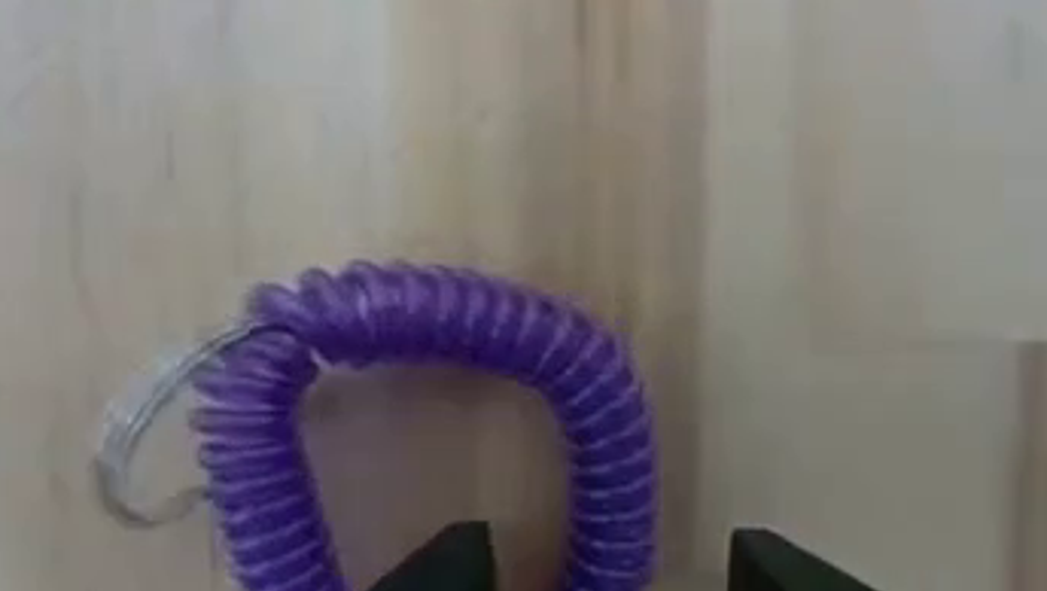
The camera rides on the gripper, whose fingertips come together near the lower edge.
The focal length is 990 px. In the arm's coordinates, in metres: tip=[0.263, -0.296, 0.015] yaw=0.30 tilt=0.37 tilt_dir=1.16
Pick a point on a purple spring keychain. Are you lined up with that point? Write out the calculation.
Purple spring keychain: pixel (591, 461)
Where the gripper would land: (617, 567)
Gap right in the picture ≈ -0.004 m
Gap up in the picture ≈ 0.013 m
Picture right, in the arm's axes = (cos(yaw), sin(yaw)) = (cos(0.30), sin(0.30)) = (0.955, 0.296)
Picture up, in the arm's axes = (-sin(yaw), cos(yaw)) = (-0.296, 0.955)
Move = gap right * picture right + gap up * picture up = -0.004 * (0.955, 0.296) + 0.013 * (-0.296, 0.955) = (-0.008, 0.011) m
Goal = tip + move = (0.263, -0.296) + (-0.008, 0.011) = (0.255, -0.285) m
Distance to move = sqrt((-0.008)^2 + 0.011^2) = 0.014 m
Lined up (within 0.02 m)? 0.014 < 0.02, so yes
